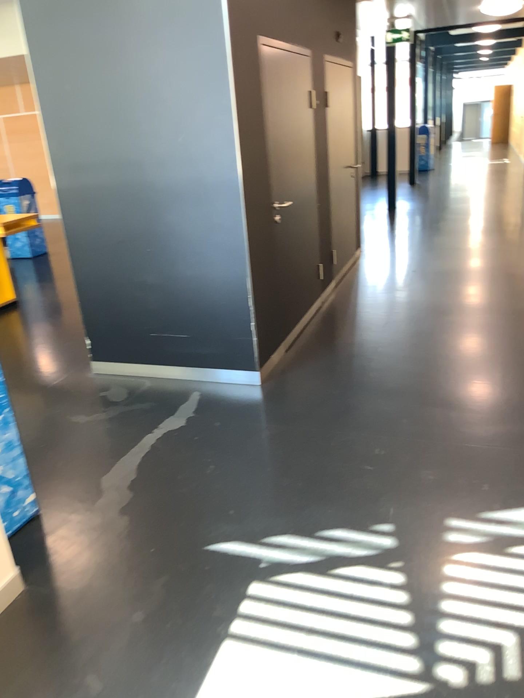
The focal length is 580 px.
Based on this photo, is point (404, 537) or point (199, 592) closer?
point (199, 592)

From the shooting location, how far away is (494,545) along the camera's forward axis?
2.14 metres

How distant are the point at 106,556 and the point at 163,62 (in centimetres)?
243

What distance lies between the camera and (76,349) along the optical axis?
4.45 meters

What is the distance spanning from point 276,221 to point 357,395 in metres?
1.43

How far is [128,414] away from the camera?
339 cm

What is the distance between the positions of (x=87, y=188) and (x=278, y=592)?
2539mm

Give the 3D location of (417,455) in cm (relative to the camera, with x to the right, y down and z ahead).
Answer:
(74, 54, 274)

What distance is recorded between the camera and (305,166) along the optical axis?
4797 millimetres

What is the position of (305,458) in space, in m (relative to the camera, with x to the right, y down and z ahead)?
(0.22, 0.57, 2.81)

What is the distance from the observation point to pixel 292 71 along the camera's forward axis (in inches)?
172

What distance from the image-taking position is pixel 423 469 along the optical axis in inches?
103

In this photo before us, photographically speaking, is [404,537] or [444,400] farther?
[444,400]

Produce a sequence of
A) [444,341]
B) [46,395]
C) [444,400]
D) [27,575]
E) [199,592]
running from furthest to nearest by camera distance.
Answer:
[444,341] → [46,395] → [444,400] → [27,575] → [199,592]

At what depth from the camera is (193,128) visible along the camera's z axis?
311cm

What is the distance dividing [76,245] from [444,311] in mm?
2780

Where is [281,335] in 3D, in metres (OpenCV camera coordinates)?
(0.15, -0.04, 4.25)

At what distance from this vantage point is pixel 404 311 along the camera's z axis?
4617 millimetres

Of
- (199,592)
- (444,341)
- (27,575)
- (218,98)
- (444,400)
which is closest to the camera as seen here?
(199,592)

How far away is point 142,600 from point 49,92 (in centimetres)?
277

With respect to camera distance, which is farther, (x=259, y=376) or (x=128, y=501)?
(x=259, y=376)

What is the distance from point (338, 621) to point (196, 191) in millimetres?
2302

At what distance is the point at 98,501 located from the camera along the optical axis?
2.59 meters
